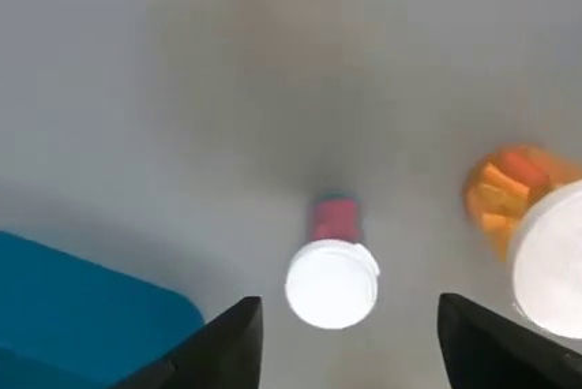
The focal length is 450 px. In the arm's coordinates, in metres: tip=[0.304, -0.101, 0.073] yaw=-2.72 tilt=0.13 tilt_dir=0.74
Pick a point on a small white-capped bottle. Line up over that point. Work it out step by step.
Small white-capped bottle: at (331, 279)
Going straight down, the gripper lands at: (363, 279)
Gap right in the picture ≈ -0.010 m
Gap up in the picture ≈ 0.000 m
Picture right, in the arm's axes = (cos(yaw), sin(yaw)) = (cos(-2.72), sin(-2.72)) = (-0.912, -0.409)
Picture up, in the arm's axes = (-sin(yaw), cos(yaw)) = (0.409, -0.912)
Move = gap right * picture right + gap up * picture up = -0.010 * (-0.912, -0.409) + 0.000 * (0.409, -0.912) = (0.009, 0.004) m
Target = tip + move = (0.304, -0.101) + (0.009, 0.004) = (0.313, -0.097) m
Distance to move = sqrt(0.009^2 + 0.004^2) = 0.010 m
Lined up to begin with (within 0.02 m)? 0.010 < 0.02, so yes
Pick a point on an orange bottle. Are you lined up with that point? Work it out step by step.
Orange bottle: at (573, 246)
Going straight down, the gripper lands at: (363, 279)
Gap right in the picture ≈ 0.054 m
Gap up in the picture ≈ 0.013 m
Picture right, in the arm's axes = (cos(yaw), sin(yaw)) = (cos(-2.72), sin(-2.72)) = (-0.912, -0.409)
Picture up, in the arm's axes = (-sin(yaw), cos(yaw)) = (0.409, -0.912)
Move = gap right * picture right + gap up * picture up = 0.054 * (-0.912, -0.409) + 0.013 * (0.409, -0.912) = (-0.044, -0.034) m
Target = tip + move = (0.304, -0.101) + (-0.044, -0.034) = (0.260, -0.135) m
Distance to move = sqrt((-0.044)^2 + (-0.034)^2) = 0.056 m
Lined up (within 0.02 m)? 0.056 >= 0.02, so no
